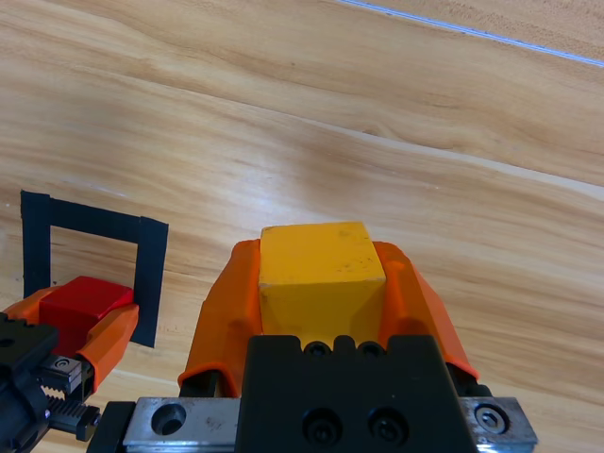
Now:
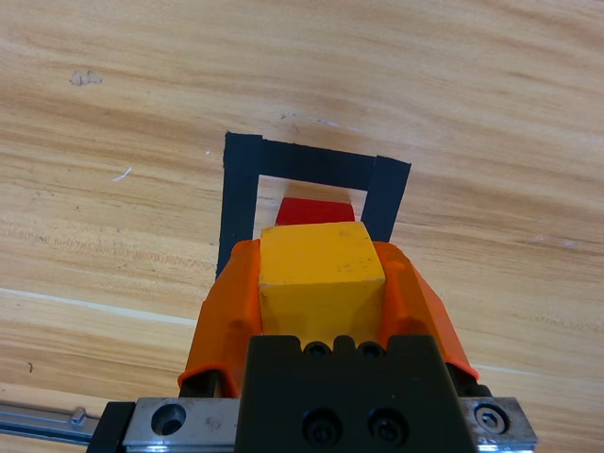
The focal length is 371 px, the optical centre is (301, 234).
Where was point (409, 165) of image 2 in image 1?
[167, 225]
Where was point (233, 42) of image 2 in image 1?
[20, 124]
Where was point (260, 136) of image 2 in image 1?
[47, 195]
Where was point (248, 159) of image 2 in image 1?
[40, 212]
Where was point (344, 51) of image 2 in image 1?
[105, 136]
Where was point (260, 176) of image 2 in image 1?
[51, 227]
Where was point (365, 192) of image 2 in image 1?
[136, 245]
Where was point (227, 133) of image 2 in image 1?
[22, 191]
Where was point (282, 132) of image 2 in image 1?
[65, 193]
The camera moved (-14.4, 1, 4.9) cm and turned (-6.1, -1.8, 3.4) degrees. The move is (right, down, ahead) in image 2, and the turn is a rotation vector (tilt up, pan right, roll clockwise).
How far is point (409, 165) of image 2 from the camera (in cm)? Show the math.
Same point in image 1: (167, 225)
Lens distortion: small
Corrected for the turn = (167, 225) rotated by (6.1, 1.8, -3.4) degrees = (178, 193)
Shift in x = 178 - 409 = -231 px
Pixels from centre = 178 - 301 = -123 px
Depth = (focal length × move right - pixels from centre × move ahead) / shift = (371 × (-14.4) - (-123) × 4.9) / (-231) = (-5342.4 - (-602.7)) / (-231) = -4739.7 / (-231) = 20.5 cm
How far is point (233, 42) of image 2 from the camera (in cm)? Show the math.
Same point in image 1: (20, 124)
Lens distortion: small
Corrected for the turn = (20, 124) rotated by (6.1, 1.8, -3.4) degrees = (21, 100)
Shift in x = 21 - 233 = -212 px
Pixels from centre = 21 - 301 = -280 px
Depth = (focal length × move right - pixels from centre × move ahead) / shift = (371 × (-14.4) - (-280) × 4.9) / (-212) = (-5342.4 - (-1372)) / (-212) = -3970.4 / (-212) = 18.7 cm
